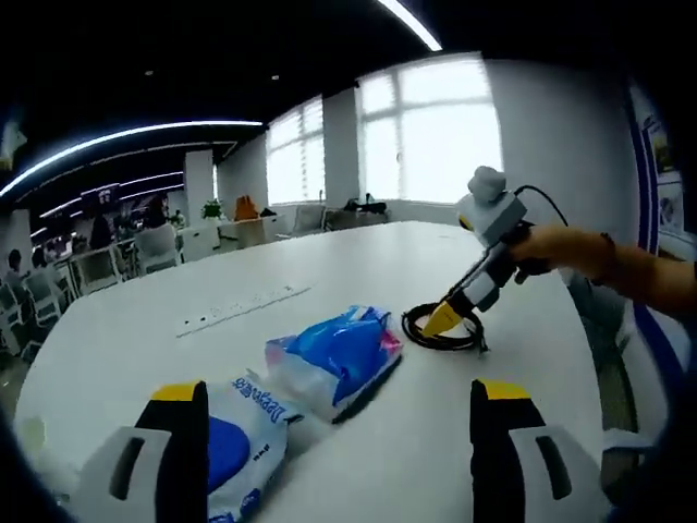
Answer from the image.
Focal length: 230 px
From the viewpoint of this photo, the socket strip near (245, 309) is 400 millimetres away.
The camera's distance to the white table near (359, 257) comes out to 732 millimetres.
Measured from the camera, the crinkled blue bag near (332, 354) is 200 millimetres away.
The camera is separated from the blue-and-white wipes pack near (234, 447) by 125 millimetres.
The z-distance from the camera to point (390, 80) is 2095 millimetres.
